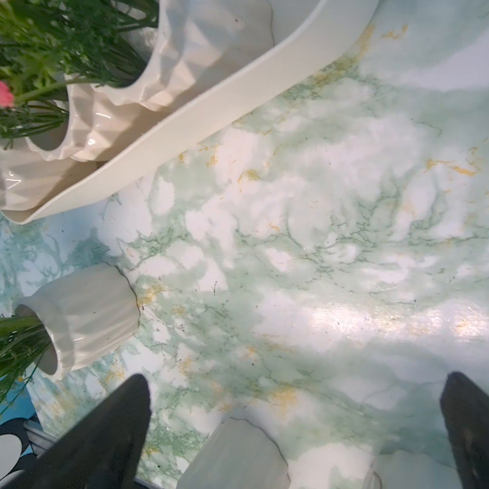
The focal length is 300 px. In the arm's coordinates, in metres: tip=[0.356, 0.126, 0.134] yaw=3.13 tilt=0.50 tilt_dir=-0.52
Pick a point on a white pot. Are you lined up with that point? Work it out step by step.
White pot: pixel (84, 307)
Going straight down, the gripper lands at: (370, 258)
Offset right in the picture ~ -0.259 m
Offset up in the picture ~ -0.077 m
Picture right, in the arm's axes = (cos(yaw), sin(yaw)) = (cos(3.13), sin(3.13)) = (-1.000, 0.012)
Picture up, in the arm's axes = (-sin(yaw), cos(yaw)) = (-0.012, -1.000)
Move = offset right * picture right + offset up * picture up = -0.259 * (-1.000, 0.012) + (-0.077) * (-0.012, -1.000) = (0.260, 0.074) m
Target = tip + move = (0.356, 0.126) + (0.260, 0.074) = (0.616, 0.200) m
Distance to move = sqrt(0.260**2 + 0.074**2) = 0.270 m
Lined up (within 0.02 m)? 0.270 >= 0.02, so no
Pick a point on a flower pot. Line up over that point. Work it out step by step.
Flower pot: pixel (17, 178)
Going straight down, the gripper lands at: (370, 258)
Offset right in the picture ~ -0.255 m
Offset up in the picture ~ 0.043 m
Picture right, in the arm's axes = (cos(yaw), sin(yaw)) = (cos(3.13), sin(3.13)) = (-1.000, 0.012)
Picture up, in the arm's axes = (-sin(yaw), cos(yaw)) = (-0.012, -1.000)
Move = offset right * picture right + offset up * picture up = -0.255 * (-1.000, 0.012) + 0.043 * (-0.012, -1.000) = (0.254, -0.046) m
Target = tip + move = (0.356, 0.126) + (0.254, -0.046) = (0.610, 0.080) m
Distance to move = sqrt(0.254**2 + (-0.046)**2) = 0.258 m
Lined up before moving (within 0.02 m)? 0.258 >= 0.02, so no
